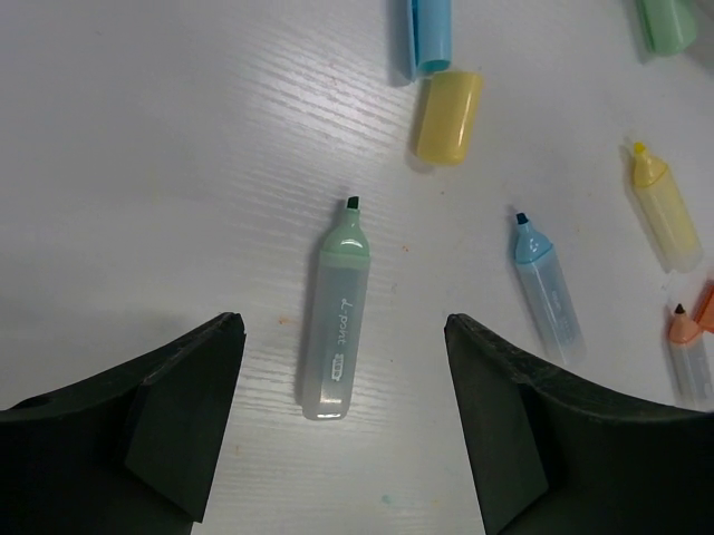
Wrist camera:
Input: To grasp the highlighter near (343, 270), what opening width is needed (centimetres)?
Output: roughly 2.2 cm
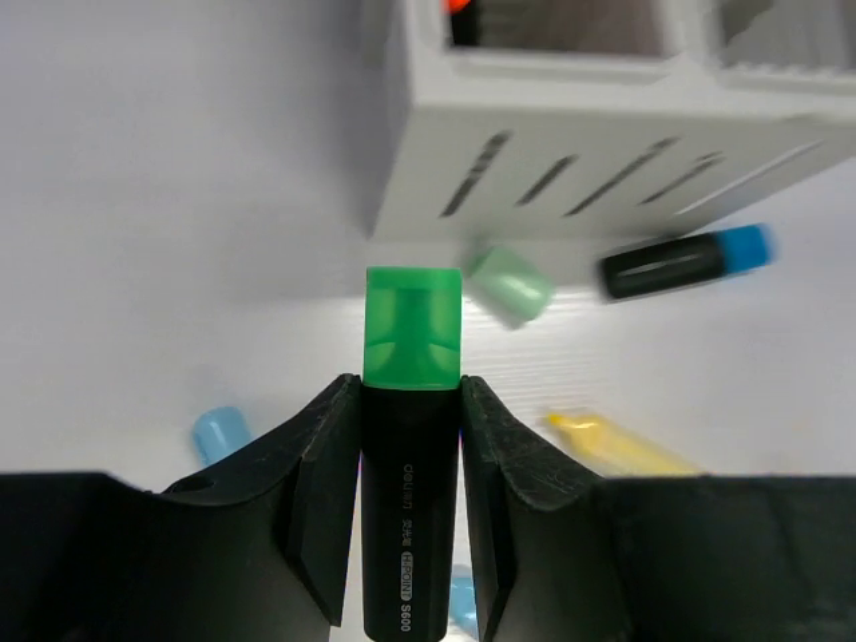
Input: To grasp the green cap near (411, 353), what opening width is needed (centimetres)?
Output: roughly 2.4 cm
